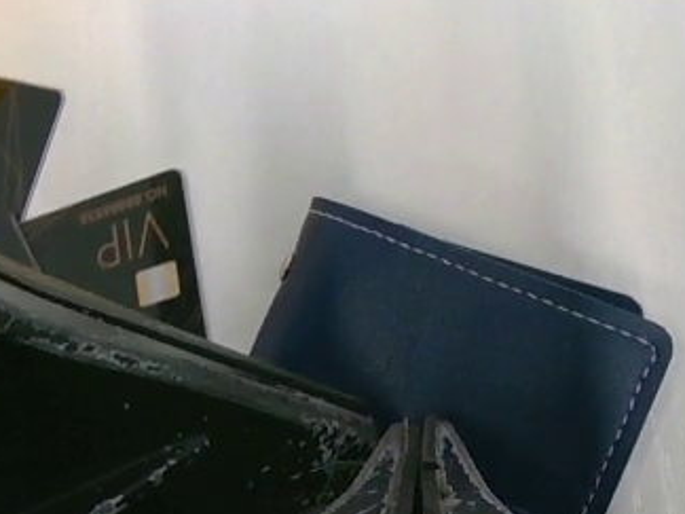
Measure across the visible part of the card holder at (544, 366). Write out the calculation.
True size: about 7.7 cm
Opposite edges: (275, 299), (631, 445)
Size in pixels = sqrt((631 - 275)^2 + (445 - 299)^2) = 385 px
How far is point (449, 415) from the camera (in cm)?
15.4
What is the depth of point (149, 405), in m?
0.114
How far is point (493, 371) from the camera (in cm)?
15.3
